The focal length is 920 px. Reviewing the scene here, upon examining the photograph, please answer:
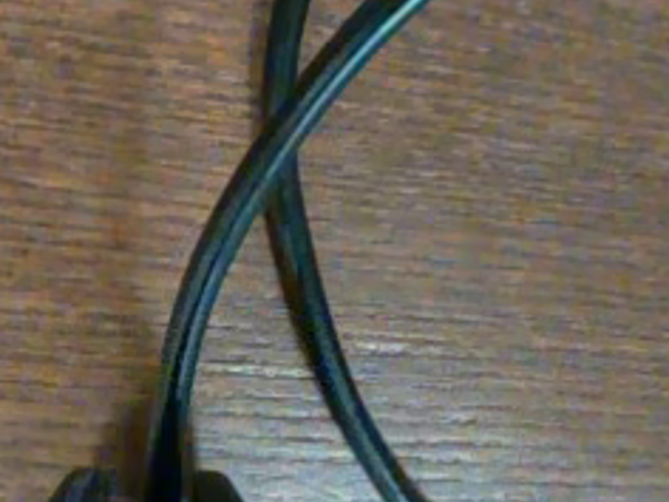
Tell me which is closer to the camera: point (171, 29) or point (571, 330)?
point (171, 29)

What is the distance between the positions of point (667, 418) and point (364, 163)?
0.049m

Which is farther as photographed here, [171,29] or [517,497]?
[517,497]

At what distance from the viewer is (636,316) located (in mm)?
116

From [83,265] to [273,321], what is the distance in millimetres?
22

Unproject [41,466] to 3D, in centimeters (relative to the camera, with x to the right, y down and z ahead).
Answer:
(-3.1, 2.3, 9.6)

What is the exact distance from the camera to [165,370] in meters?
0.097

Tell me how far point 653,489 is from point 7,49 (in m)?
0.091

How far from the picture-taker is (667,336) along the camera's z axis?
4.62 inches

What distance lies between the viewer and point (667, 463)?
0.395ft

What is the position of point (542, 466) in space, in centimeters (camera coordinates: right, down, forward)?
(2.3, 2.5, 11.5)

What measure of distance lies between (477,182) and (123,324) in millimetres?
42

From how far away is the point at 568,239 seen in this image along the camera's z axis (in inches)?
4.37

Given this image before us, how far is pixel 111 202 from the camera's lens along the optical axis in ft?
0.306

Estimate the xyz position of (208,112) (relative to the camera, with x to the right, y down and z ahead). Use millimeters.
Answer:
(-13, -15, 95)

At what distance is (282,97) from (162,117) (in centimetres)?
1.3

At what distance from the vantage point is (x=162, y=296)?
0.097 m

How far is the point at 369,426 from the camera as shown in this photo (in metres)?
0.105

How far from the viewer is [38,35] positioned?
8.8cm

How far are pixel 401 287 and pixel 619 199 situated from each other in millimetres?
27
